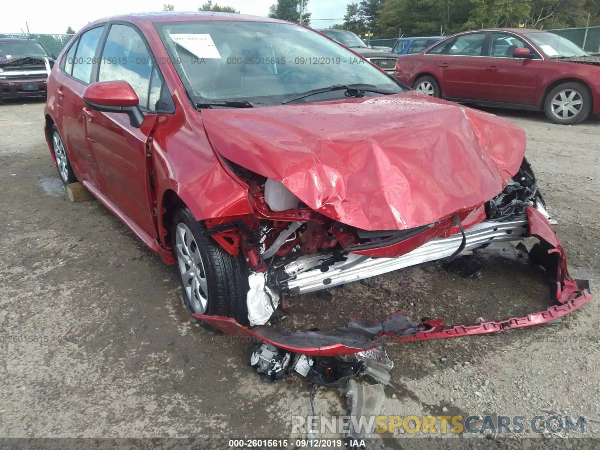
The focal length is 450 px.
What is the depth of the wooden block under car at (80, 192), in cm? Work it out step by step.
Edge pixels: (69, 199), (90, 194)
True size ≈ 22.5 cm
Apparent size = √((90 - 69)² + (199 - 194)²) = 22 px
Depth = focal length · true size / apparent size = 450 · 22.5 / 22 = 460.2 cm
